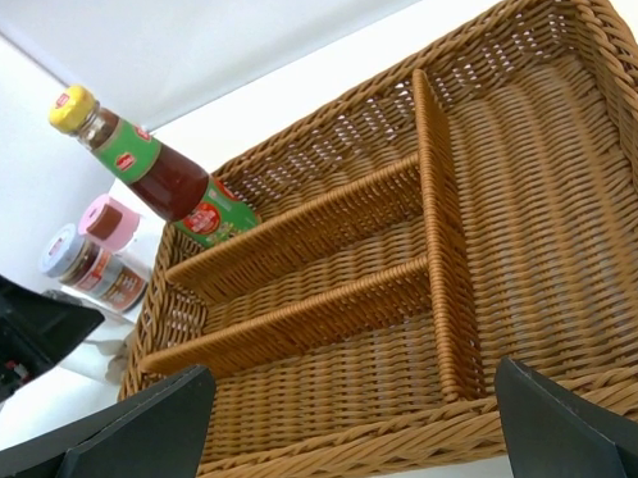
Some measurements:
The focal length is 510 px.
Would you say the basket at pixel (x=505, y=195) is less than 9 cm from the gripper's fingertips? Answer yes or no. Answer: No.
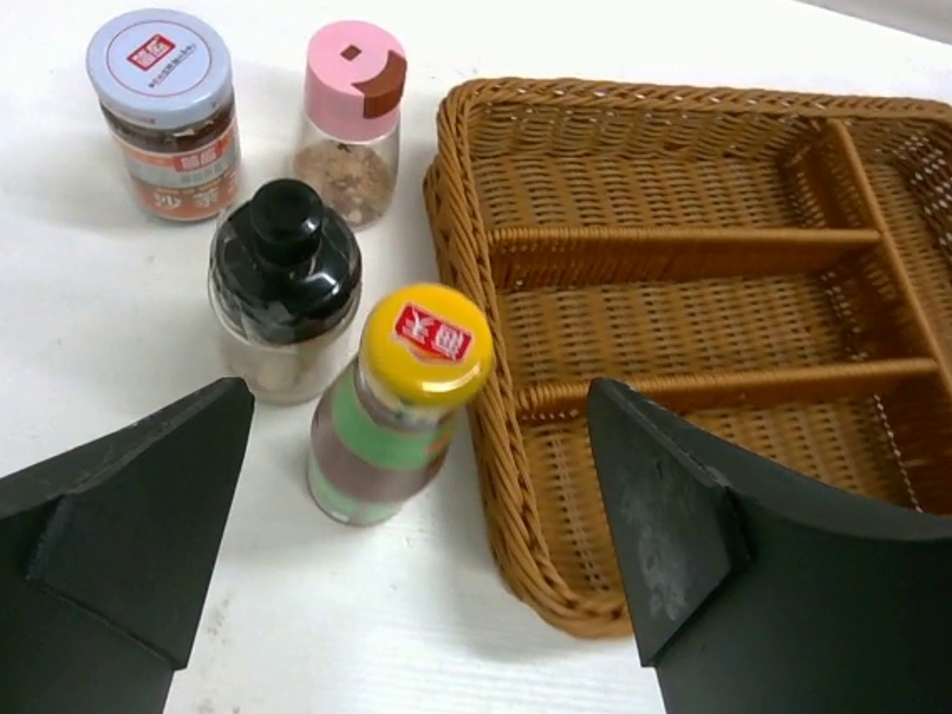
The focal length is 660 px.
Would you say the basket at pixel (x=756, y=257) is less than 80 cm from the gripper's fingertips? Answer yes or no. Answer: Yes.
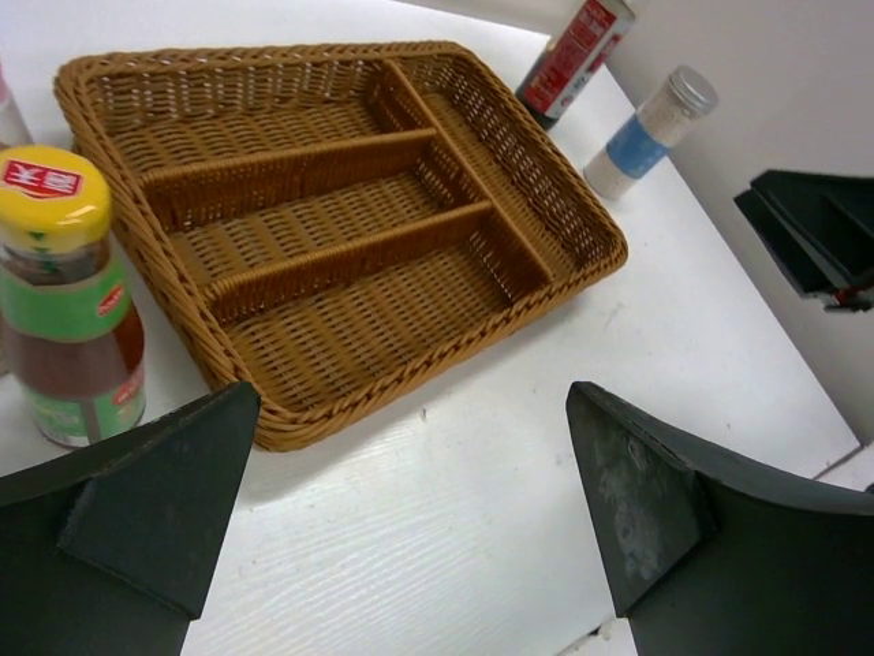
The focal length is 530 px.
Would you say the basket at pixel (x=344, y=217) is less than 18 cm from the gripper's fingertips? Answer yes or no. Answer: No.
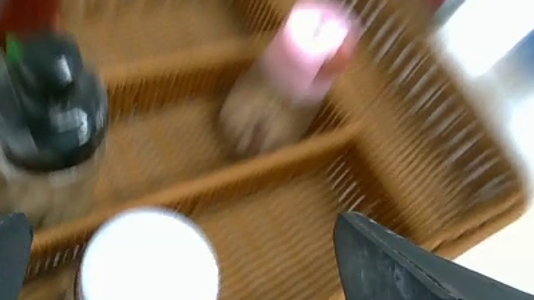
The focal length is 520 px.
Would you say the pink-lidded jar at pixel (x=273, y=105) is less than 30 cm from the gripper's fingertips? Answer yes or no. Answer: Yes.
